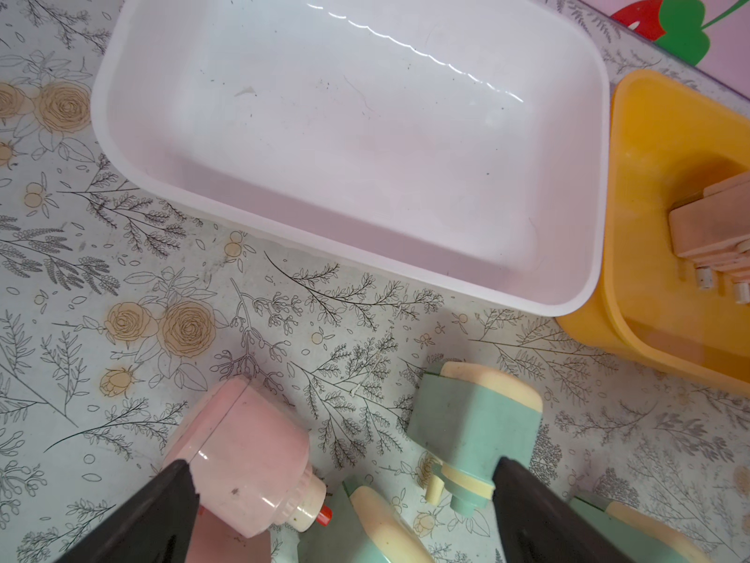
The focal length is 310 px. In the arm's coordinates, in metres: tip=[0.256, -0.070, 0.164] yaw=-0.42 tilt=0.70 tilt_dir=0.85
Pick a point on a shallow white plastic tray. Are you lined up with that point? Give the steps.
Shallow white plastic tray: pixel (395, 133)
Spot straight below the gripper: (301, 400)
Offset right in the picture ~ 0.082 m
Offset up in the picture ~ 0.223 m
Picture right, in the arm's axes = (cos(yaw), sin(yaw)) = (cos(-0.42), sin(-0.42)) = (0.913, -0.408)
Picture up, in the arm's axes = (-sin(yaw), cos(yaw)) = (0.408, 0.913)
Move = offset right * picture right + offset up * picture up = 0.082 * (0.913, -0.408) + 0.223 * (0.408, 0.913) = (0.166, 0.170) m
Goal = tip + move = (0.256, -0.070) + (0.166, 0.170) = (0.422, 0.100) m
Distance to move = sqrt(0.166**2 + 0.170**2) = 0.238 m
Lined up (within 0.02 m)? 0.238 >= 0.02, so no
